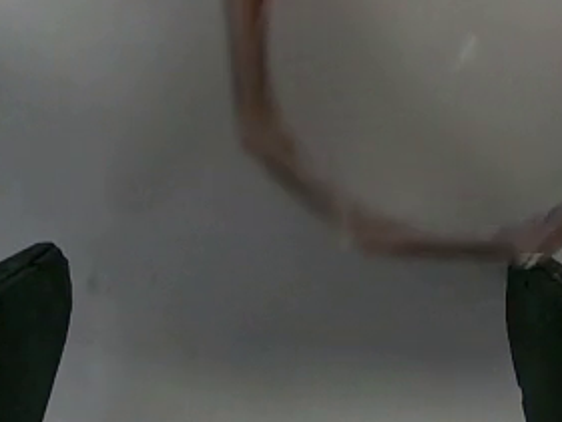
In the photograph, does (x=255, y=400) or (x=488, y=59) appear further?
(x=255, y=400)

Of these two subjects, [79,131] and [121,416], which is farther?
[121,416]

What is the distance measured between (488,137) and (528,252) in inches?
0.79

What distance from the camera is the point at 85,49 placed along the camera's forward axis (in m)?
0.142

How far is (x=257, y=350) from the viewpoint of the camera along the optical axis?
0.557ft

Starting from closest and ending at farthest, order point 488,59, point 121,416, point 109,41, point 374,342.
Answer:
point 488,59 < point 109,41 < point 374,342 < point 121,416

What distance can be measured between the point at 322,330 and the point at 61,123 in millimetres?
66

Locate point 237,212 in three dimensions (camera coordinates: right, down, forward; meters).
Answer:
(-0.008, 0.000, 0.153)

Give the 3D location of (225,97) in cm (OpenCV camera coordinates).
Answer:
(-1.0, -2.0, 14.2)

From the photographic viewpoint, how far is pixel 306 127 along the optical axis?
11.2 cm

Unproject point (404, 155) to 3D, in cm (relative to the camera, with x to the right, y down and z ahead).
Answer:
(1.8, -0.8, 11.3)

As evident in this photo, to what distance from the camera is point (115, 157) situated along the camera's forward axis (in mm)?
152

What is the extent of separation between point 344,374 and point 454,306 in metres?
0.029

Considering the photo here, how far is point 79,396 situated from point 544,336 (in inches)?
4.35

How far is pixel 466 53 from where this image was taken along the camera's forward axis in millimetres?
104

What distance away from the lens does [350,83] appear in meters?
0.108

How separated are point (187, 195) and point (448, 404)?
71mm

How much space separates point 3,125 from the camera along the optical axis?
153 mm

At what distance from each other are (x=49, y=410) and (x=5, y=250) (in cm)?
4.4

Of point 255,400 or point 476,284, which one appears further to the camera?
point 255,400

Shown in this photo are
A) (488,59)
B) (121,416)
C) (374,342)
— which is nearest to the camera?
(488,59)

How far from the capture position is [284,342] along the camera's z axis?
0.168 m

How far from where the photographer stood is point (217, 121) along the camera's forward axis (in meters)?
0.145
